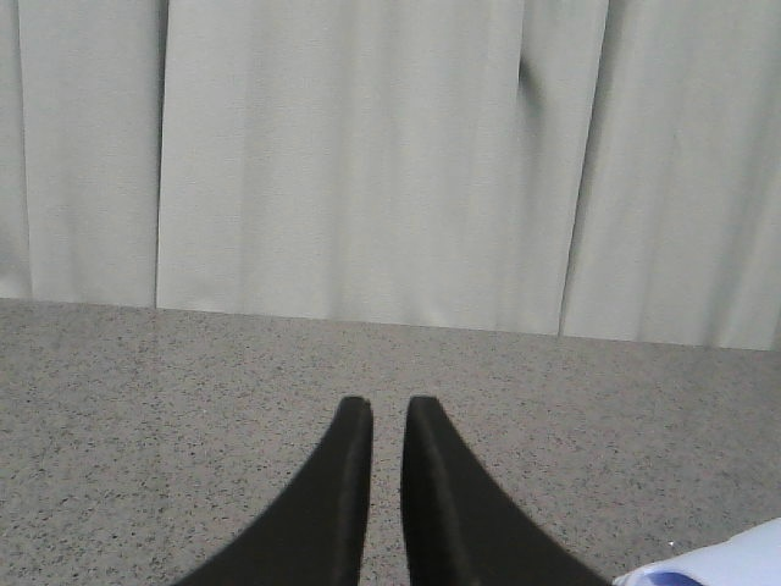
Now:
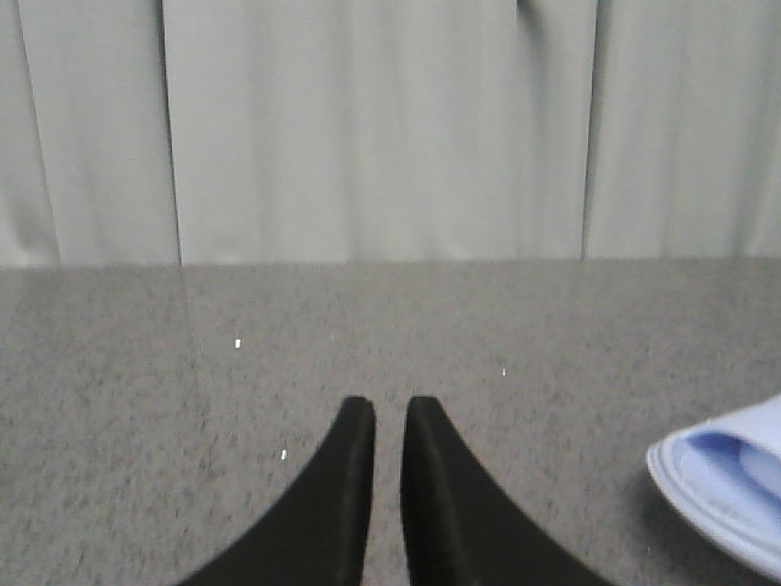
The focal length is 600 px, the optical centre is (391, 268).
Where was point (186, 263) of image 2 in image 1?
[160, 307]
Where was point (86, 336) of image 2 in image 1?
[49, 386]
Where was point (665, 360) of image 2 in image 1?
[637, 458]
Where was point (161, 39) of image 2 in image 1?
[160, 85]
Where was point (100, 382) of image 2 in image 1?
[60, 443]
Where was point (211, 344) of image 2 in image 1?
[179, 406]
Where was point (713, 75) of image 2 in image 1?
[698, 166]
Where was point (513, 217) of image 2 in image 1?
[495, 287]
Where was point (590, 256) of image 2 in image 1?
[566, 335]
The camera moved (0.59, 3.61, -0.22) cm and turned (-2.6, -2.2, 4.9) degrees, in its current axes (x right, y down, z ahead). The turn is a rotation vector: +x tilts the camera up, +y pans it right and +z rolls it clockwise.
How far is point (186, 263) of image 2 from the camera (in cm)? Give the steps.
Match in image 1: (160, 307)
Lens distortion: small
With the camera's turn undone = (160, 307) rotated by (2.6, 2.2, -4.9) degrees = (190, 298)
Disparity in y = 298 - 263 = 35 px
Pixels from centre = 298 - 268 = 30 px
Depth = (focal length * move down - pixels from centre * move ahead) / disparity = (600 * 3.61 - 30 * (-0.22)) / 35 = (2166 - (-6.6)) / 35 = 2172.6 / 35 = 62.1 cm
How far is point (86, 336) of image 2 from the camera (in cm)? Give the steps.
Match in image 1: (49, 386)
Lens distortion: small
With the camera's turn undone = (49, 386) rotated by (2.6, 2.2, -4.9) degrees = (91, 383)
Disparity in y = 383 - 336 = 47 px
Pixels from centre = 383 - 268 = 115 px
Depth = (focal length * move down - pixels from centre * move ahead) / disparity = (600 * 3.61 - 115 * (-0.22)) / 47 = (2166 - (-25.3)) / 47 = 2191.3 / 47 = 46.6 cm
